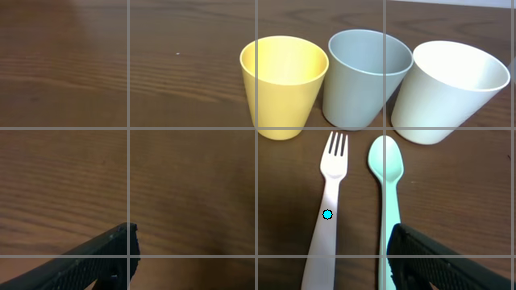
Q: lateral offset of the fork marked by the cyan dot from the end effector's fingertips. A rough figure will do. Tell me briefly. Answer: Estimate: 58 millimetres to the right.
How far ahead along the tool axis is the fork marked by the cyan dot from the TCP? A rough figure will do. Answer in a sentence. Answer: That'd be 102 millimetres.
